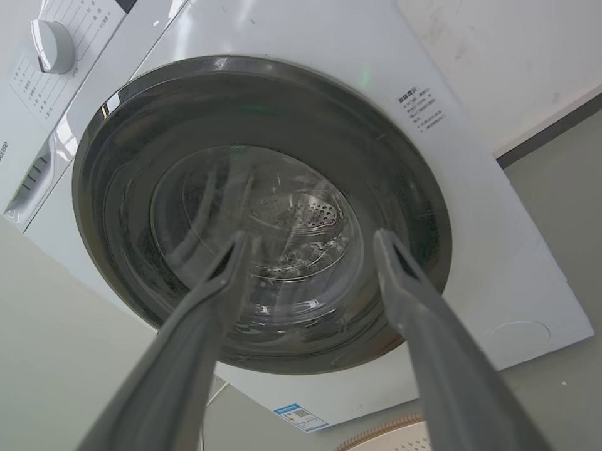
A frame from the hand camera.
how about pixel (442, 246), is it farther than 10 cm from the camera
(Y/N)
Y.
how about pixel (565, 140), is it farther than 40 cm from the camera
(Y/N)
Y.
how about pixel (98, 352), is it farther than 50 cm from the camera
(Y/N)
Y.
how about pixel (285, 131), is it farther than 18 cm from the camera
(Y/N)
Y.
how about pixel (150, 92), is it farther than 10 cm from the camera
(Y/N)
Y.
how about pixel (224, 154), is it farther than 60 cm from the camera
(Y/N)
N.
